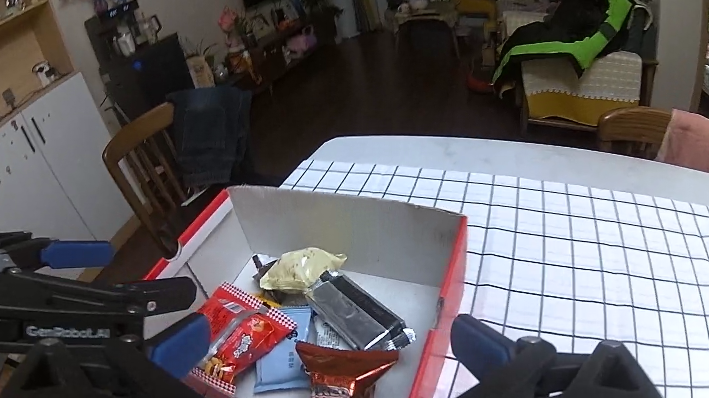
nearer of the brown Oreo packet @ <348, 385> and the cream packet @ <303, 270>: The brown Oreo packet.
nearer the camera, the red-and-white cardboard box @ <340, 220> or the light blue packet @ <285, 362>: The light blue packet.
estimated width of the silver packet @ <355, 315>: 4.7 cm.
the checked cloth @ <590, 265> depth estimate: 35.8 cm.
